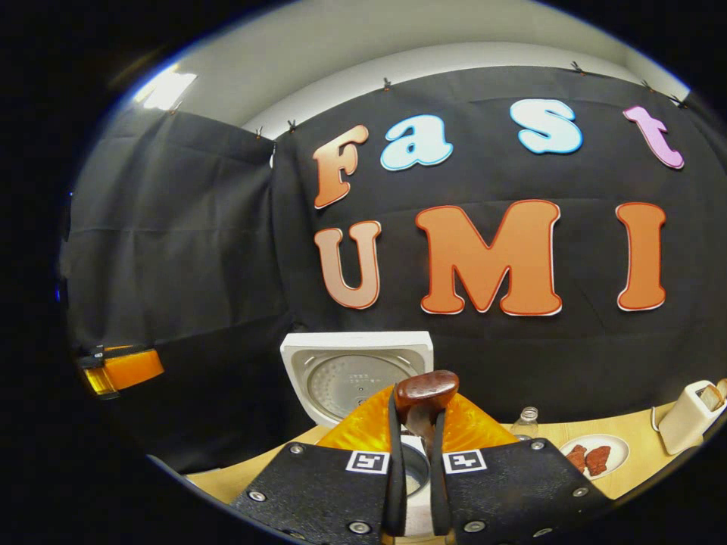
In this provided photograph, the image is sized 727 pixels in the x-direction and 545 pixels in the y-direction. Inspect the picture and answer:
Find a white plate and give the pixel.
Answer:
(619, 456)

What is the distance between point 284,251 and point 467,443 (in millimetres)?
1019

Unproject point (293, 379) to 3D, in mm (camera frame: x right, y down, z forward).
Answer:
(-123, 193, 350)

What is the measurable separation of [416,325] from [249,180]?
97.8 cm

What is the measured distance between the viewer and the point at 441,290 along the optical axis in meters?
0.592

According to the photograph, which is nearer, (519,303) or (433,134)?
(519,303)

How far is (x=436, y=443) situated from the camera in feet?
0.231

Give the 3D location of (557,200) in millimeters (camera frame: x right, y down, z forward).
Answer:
(438, -199, 406)

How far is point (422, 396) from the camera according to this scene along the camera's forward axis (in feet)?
0.320

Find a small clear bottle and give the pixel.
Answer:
[526, 424]

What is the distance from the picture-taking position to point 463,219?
546mm

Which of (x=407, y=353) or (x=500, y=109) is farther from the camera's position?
(x=500, y=109)

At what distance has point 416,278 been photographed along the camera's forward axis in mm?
638

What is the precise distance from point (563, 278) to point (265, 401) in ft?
3.661

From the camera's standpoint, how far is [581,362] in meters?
0.375

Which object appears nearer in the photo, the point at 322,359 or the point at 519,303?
the point at 322,359

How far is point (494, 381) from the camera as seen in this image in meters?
0.518

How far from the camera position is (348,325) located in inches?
33.13

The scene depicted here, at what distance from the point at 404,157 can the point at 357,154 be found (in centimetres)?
19.2
